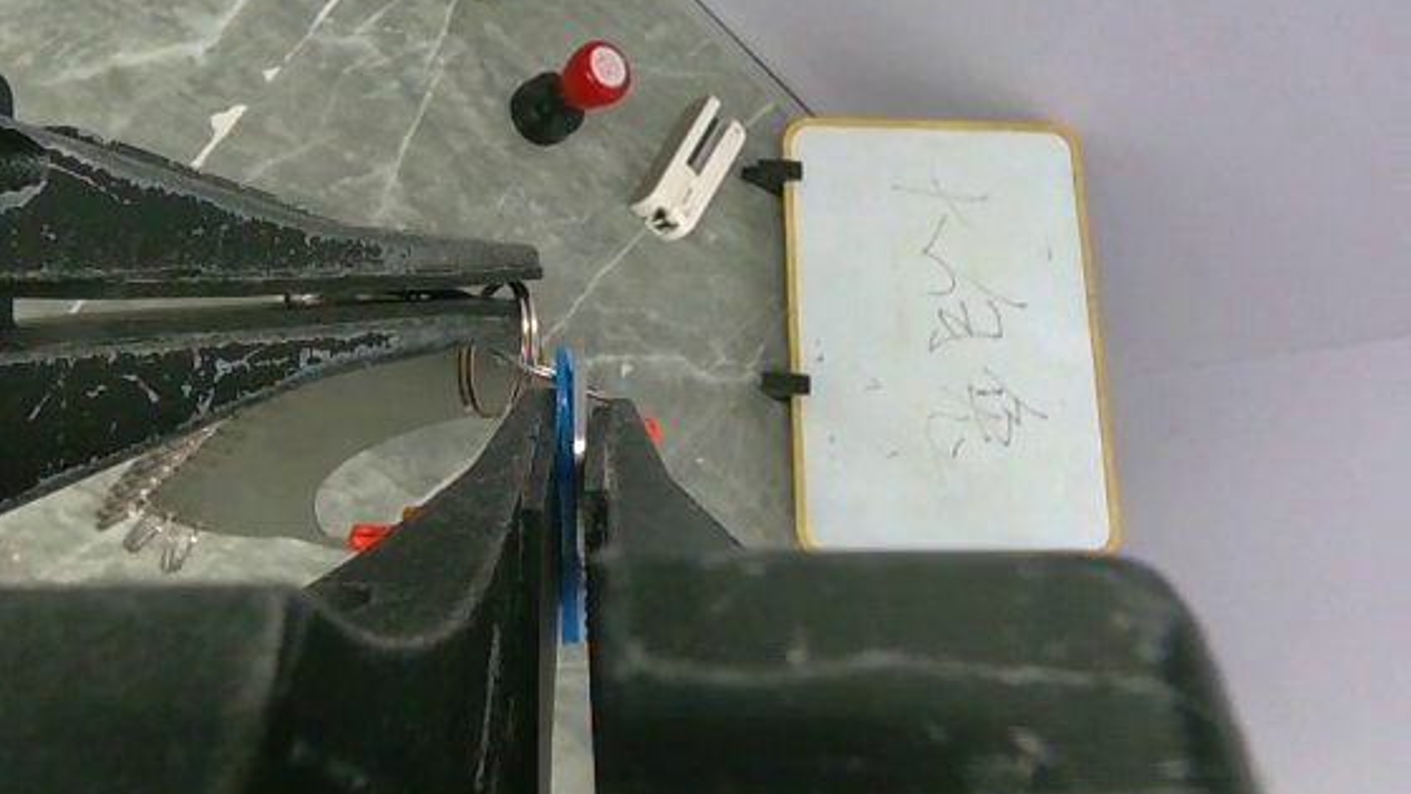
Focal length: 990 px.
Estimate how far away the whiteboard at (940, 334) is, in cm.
67.8
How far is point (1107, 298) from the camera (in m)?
0.784
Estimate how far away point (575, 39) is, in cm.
63.1
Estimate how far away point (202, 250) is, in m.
0.114
